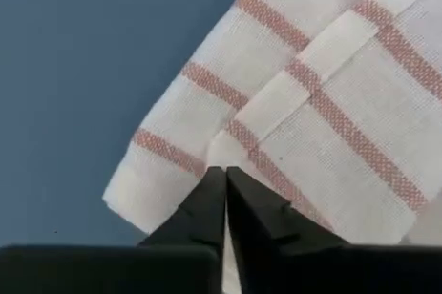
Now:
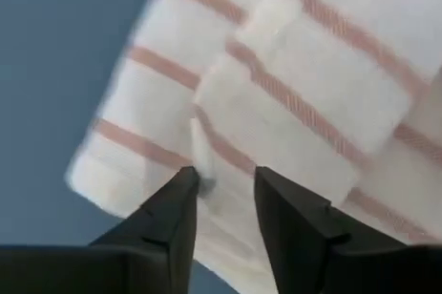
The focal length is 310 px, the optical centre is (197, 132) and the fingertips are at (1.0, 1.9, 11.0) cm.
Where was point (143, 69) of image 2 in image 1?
[194, 86]
